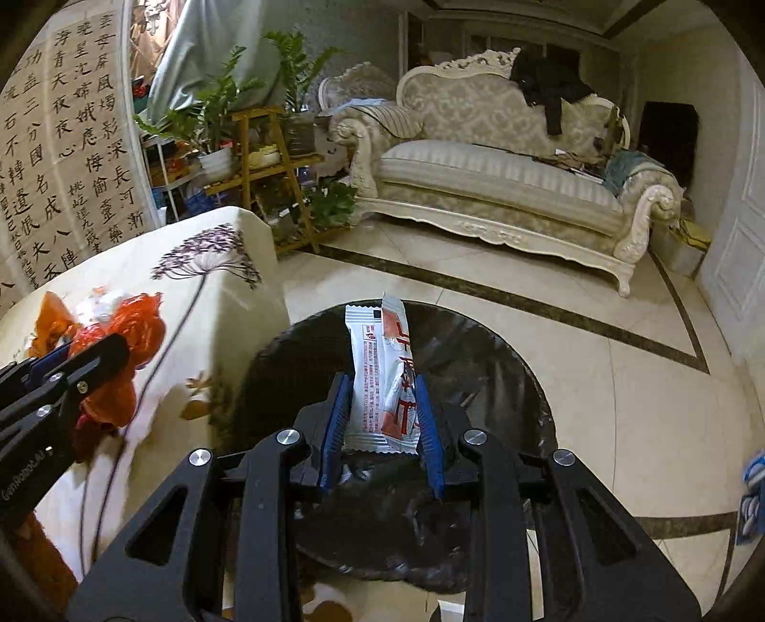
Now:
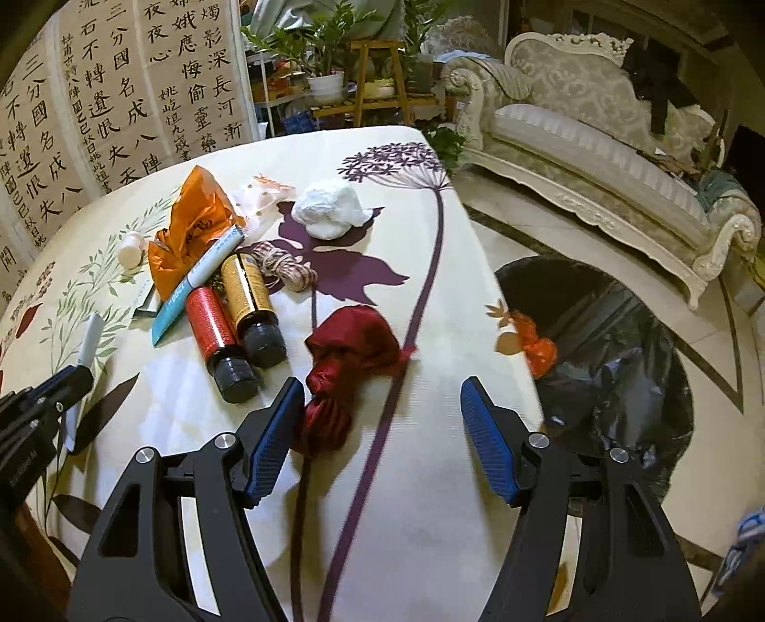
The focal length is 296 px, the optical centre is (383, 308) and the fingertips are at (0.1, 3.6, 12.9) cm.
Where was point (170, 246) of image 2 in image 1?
[39, 350]
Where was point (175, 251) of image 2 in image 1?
[42, 354]
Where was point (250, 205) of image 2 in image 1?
[88, 313]
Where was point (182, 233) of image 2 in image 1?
[44, 341]
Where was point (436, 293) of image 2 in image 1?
[160, 372]
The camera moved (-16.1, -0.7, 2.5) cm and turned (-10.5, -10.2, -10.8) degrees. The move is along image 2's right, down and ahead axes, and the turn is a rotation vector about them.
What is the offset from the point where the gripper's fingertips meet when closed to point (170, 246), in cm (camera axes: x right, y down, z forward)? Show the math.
In image 1: (39, 350)
Lens distortion: too large to triangulate
Depth ≈ 15.6 cm
Right of the camera ≈ -14.1 cm
Down from the camera ≈ -4.2 cm
From the fingertips = (right, down, depth) - fingertips = (-14.1, -4.2, 15.6) - (0.1, 3.6, 12.9) = (-14.2, -7.8, 2.7) cm
Between the fingers? no
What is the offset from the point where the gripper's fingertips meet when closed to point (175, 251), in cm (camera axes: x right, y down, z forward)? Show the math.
In image 1: (42, 354)
Lens distortion: too large to triangulate
Depth ≈ 15.8 cm
Right of the camera ≈ -13.8 cm
Down from the camera ≈ -3.8 cm
From the fingertips = (right, down, depth) - fingertips = (-13.8, -3.8, 15.8) - (0.1, 3.6, 12.9) = (-13.9, -7.4, 2.9) cm
Between the fingers? no
